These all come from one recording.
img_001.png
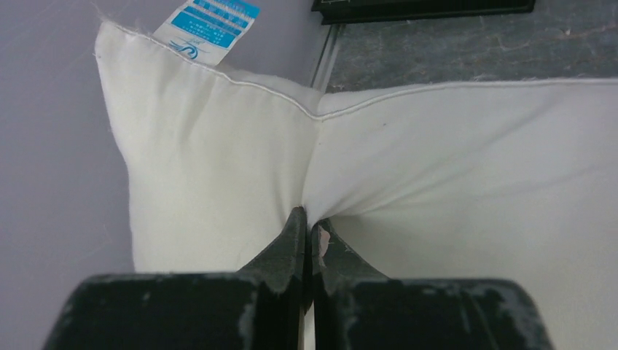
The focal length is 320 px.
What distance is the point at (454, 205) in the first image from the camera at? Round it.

Around 16 cm

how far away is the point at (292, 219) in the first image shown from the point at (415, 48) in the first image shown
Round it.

Around 42 cm

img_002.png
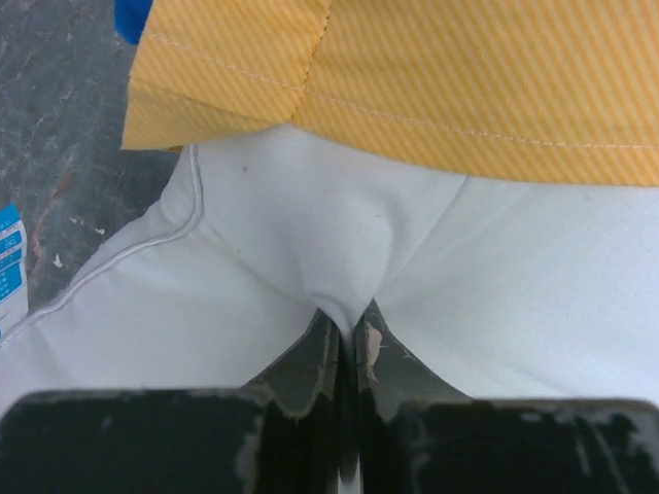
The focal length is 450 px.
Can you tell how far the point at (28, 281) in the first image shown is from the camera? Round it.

Around 31 cm

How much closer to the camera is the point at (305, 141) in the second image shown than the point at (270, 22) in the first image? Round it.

32 cm

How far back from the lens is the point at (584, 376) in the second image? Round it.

Around 16 cm

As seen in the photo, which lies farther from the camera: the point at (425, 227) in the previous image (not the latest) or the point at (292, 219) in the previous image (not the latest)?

The point at (425, 227) in the previous image (not the latest)

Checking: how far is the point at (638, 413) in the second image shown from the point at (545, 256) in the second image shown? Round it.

Around 14 cm

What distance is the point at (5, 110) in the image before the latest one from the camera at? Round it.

Around 27 cm

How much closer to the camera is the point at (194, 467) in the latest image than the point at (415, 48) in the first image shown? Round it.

42 cm

